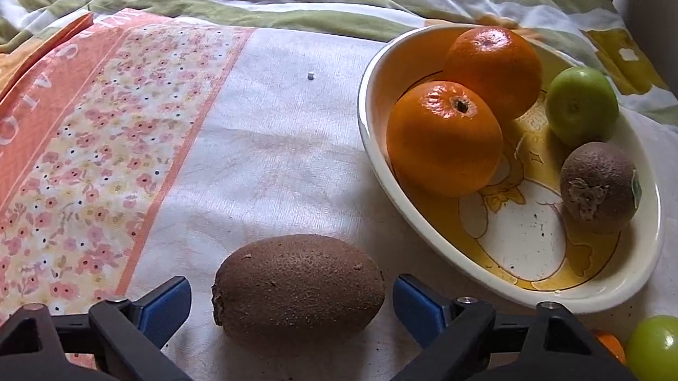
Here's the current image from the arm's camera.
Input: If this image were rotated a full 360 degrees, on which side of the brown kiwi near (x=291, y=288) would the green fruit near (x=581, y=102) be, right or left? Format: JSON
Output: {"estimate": "right"}
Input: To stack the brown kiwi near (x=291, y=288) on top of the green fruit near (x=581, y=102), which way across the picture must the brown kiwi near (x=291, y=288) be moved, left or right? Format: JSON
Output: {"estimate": "right"}
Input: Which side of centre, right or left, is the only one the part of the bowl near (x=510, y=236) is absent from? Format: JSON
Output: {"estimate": "left"}
